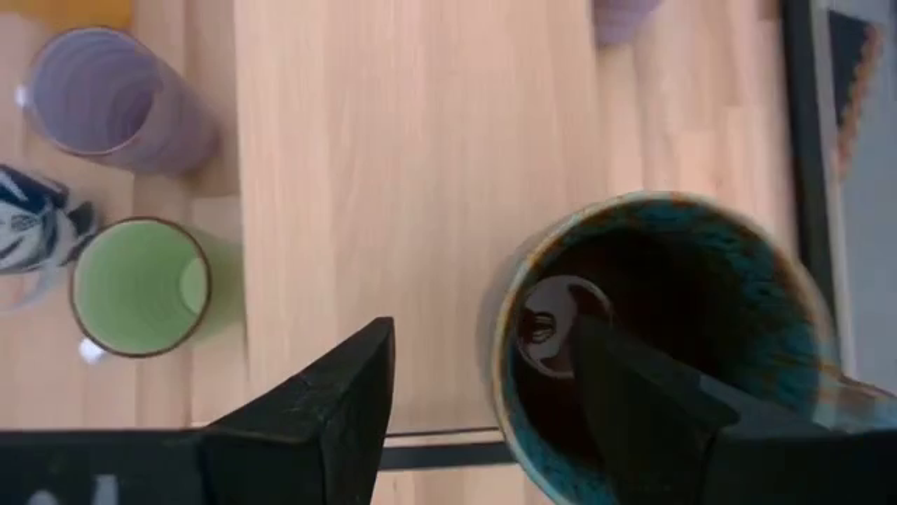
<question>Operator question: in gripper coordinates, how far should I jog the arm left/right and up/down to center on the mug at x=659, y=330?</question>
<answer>right: 3.2 inches and down: 1.7 inches</answer>
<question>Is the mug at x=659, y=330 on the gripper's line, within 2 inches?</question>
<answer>no</answer>
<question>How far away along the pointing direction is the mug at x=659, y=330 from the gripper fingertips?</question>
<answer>3.1 inches</answer>
